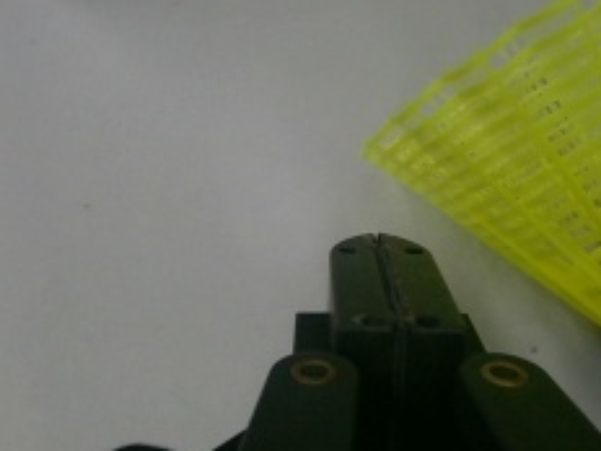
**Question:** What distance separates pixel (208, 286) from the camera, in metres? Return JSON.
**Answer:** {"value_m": 0.125}

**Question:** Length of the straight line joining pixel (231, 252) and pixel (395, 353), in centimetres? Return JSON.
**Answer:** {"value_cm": 6.0}

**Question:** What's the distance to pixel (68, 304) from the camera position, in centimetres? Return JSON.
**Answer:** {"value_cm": 12.7}

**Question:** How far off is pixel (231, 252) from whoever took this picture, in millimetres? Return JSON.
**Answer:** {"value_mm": 127}

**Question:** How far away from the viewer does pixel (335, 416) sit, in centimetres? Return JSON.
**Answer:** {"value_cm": 6.3}

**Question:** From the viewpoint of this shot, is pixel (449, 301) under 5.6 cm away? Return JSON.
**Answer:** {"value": false}

